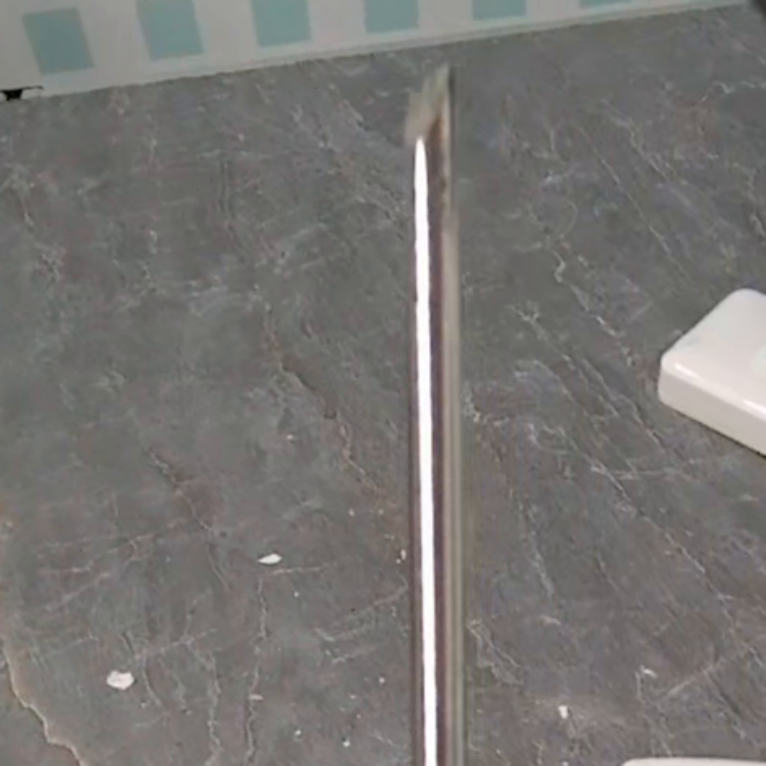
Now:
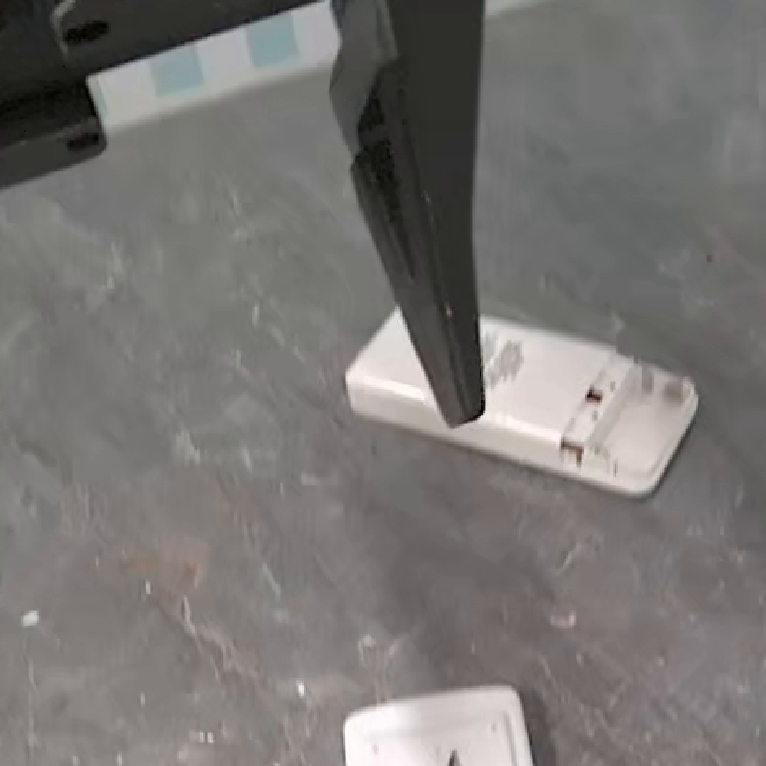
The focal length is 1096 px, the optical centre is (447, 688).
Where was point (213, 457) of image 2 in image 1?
[494, 422]
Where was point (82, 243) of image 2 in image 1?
[379, 156]
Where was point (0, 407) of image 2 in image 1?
[271, 318]
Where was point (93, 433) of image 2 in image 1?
[366, 367]
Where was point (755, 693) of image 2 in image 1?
out of view
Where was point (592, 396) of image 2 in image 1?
out of view
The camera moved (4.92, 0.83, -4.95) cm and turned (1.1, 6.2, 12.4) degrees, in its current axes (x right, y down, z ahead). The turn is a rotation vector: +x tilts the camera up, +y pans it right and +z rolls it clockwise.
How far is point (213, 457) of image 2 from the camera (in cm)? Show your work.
Same point in image 1: (494, 422)
Lens distortion: small, but non-square pixels can throw off triangulation
Depth by eye ≈ 43.1 cm
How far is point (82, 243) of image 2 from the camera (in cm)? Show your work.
Same point in image 1: (379, 156)
Lens distortion: small, but non-square pixels can throw off triangulation
Depth by eye ≈ 52.4 cm
